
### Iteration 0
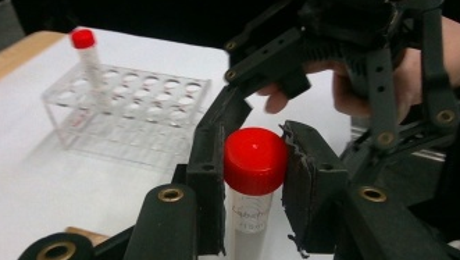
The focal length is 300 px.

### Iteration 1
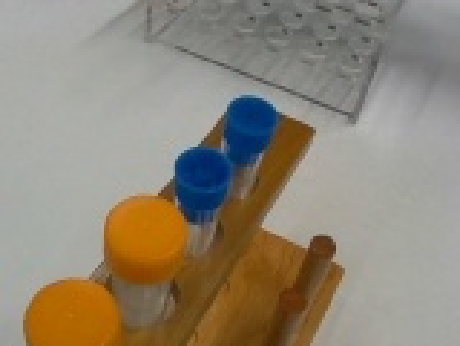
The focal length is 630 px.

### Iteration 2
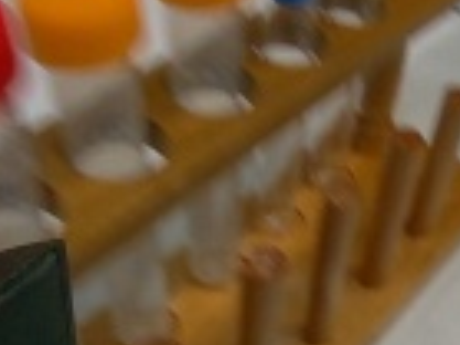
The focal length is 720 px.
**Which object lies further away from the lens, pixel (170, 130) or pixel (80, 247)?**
Pixel (170, 130)

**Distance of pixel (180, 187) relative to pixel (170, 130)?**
1.5 centimeters

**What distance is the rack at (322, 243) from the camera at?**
17.8 centimeters

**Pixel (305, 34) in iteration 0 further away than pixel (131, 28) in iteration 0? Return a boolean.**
False

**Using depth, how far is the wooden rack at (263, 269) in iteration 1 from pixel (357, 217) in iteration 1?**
7.8 centimeters

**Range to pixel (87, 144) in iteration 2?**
14.7 centimeters

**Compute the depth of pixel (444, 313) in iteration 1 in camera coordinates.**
30.4 centimeters

